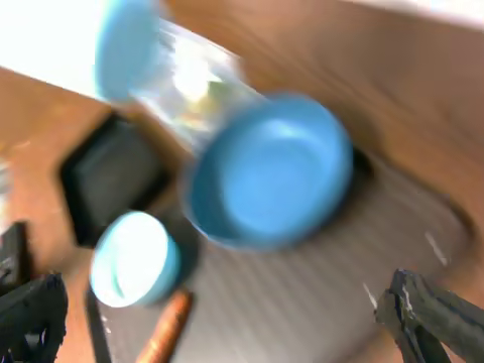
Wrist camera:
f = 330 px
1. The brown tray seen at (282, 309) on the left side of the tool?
No
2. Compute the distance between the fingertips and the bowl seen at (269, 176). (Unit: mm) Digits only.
337
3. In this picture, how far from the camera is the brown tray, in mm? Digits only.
334
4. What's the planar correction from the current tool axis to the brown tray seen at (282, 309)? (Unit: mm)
right: 62 / down: 188
